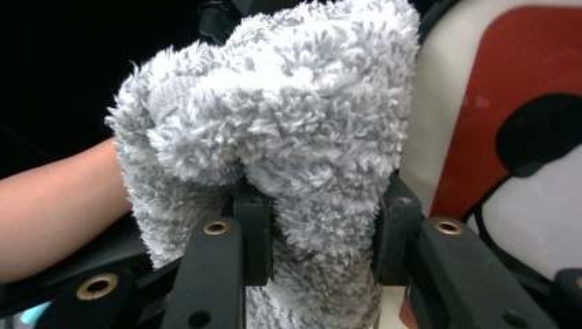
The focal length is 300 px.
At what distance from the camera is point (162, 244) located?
92 millimetres

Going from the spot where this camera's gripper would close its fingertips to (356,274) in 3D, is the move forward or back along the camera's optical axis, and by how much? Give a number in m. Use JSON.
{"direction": "back", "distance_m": 0.032}

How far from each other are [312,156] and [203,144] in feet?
0.081

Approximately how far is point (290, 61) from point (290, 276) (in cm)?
5.6

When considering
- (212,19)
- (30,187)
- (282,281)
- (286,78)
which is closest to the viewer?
(286,78)

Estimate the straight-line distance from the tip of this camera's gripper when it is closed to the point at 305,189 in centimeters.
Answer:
4.2

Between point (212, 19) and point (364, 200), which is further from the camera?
point (212, 19)

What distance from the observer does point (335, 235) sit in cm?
7.5

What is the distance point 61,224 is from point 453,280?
0.308 m

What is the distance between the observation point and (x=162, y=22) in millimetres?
880

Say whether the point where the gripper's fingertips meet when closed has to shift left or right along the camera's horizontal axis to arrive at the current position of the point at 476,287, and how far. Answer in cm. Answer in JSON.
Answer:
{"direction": "right", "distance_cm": 2.4}

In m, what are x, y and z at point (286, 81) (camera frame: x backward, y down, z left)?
(-0.062, -0.017, 0.001)

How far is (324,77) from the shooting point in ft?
0.204

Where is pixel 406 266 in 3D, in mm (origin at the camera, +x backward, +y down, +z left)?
(-75, 26, -29)

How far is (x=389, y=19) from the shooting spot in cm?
6.3

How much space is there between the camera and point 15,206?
252mm

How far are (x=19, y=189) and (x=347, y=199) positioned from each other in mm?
308

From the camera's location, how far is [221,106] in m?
0.065

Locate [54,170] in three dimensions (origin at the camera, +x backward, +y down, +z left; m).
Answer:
(-0.259, 0.006, 0.207)

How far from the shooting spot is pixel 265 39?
0.068 metres

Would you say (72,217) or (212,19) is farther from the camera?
(72,217)

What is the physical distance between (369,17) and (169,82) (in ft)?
0.157

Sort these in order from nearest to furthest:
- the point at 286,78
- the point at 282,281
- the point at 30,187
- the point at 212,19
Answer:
the point at 286,78 → the point at 282,281 → the point at 212,19 → the point at 30,187

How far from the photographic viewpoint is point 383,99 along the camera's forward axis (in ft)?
0.220

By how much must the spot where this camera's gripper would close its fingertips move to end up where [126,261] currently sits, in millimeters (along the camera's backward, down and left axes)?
(-171, 86, 165)

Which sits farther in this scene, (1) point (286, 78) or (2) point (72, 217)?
(2) point (72, 217)
